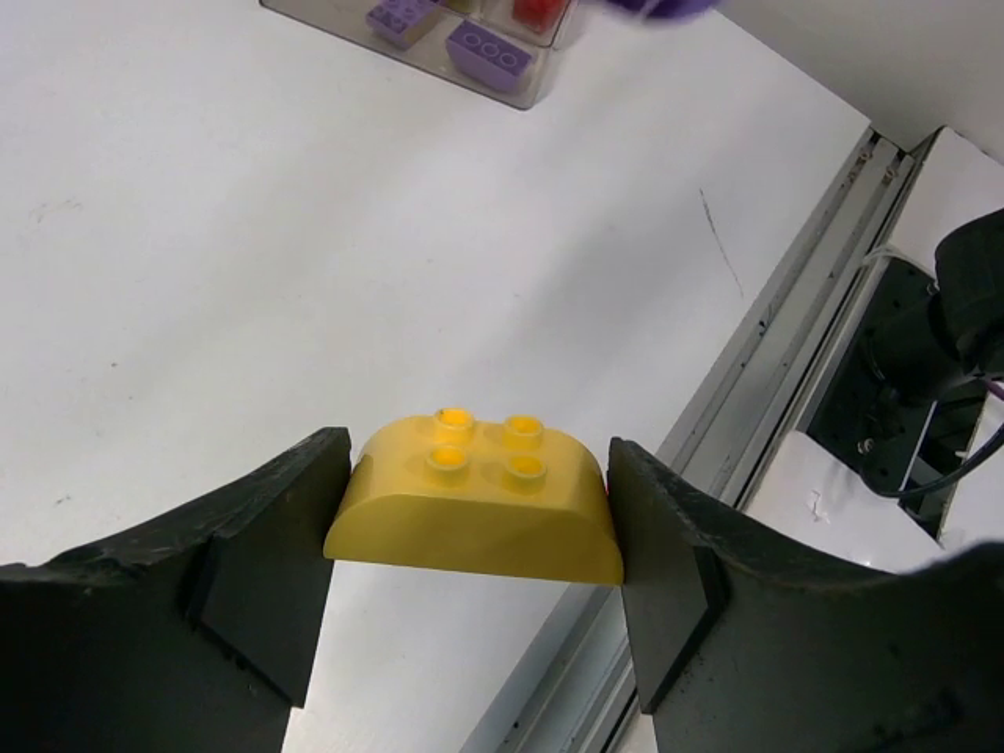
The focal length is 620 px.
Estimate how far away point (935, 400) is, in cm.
44.8
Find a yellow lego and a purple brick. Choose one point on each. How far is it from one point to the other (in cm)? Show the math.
Yellow lego: pixel (451, 490), depth ≈ 12.1 cm
Purple brick: pixel (493, 61), depth ≈ 47.2 cm
Offset across the image ≈ 26.8 cm
Depth offset = 47.2 − 12.1 = 35.1 cm
Straight-line distance = √(offset across the image² + depth offset²) = √(26.8² + 35.1²) = 44.2 cm
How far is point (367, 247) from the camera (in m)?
0.409
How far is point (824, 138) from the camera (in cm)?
55.8
